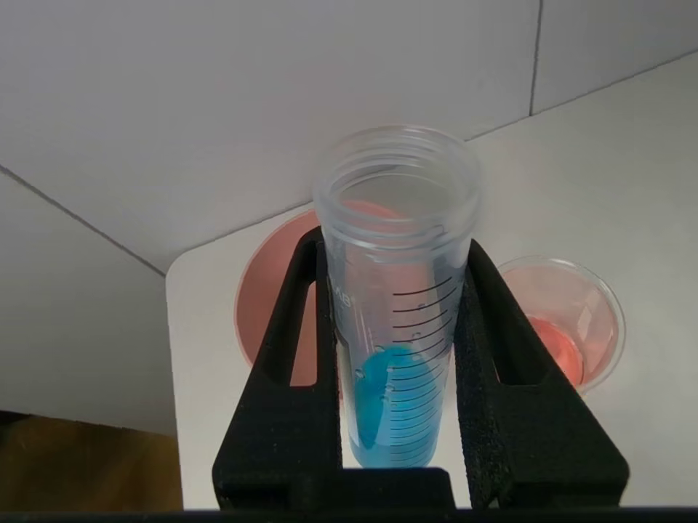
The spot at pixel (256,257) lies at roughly 0.364 m from the camera.
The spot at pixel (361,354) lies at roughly 0.115 m from the camera.
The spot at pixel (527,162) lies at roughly 0.424 m from the camera.
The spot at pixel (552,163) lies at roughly 0.418 m from the camera.
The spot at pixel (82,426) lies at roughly 1.302 m from the camera.
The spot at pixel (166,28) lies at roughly 0.279 m from the camera.
